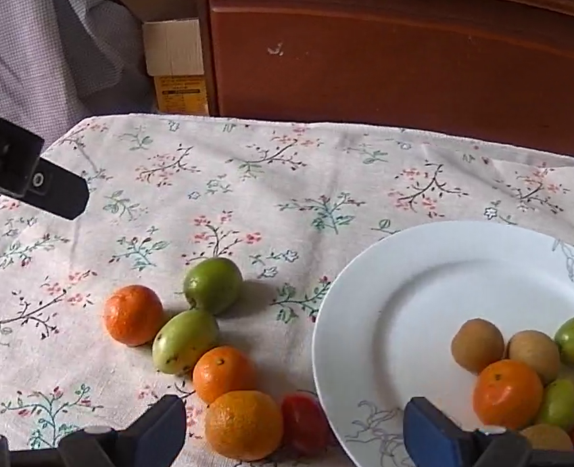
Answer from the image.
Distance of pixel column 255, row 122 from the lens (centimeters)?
44.2 centimeters
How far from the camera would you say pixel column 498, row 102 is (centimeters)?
37.2 centimeters
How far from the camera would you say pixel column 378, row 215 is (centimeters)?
33.8 centimeters
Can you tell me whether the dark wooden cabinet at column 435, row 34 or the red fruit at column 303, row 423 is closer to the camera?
the red fruit
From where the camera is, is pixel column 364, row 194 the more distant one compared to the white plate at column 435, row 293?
yep
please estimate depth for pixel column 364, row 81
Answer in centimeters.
40.1 centimeters
